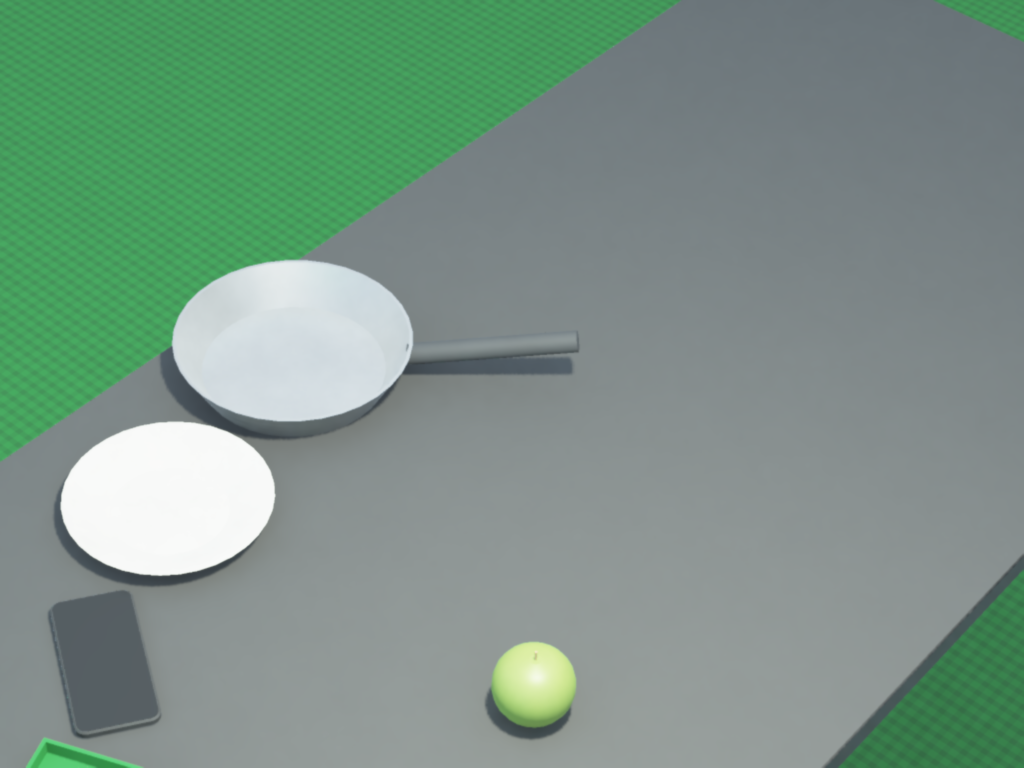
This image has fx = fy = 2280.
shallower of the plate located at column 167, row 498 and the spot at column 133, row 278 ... the plate located at column 167, row 498
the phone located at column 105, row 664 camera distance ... 201 centimeters
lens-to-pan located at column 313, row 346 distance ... 233 centimeters
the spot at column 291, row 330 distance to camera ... 235 centimeters
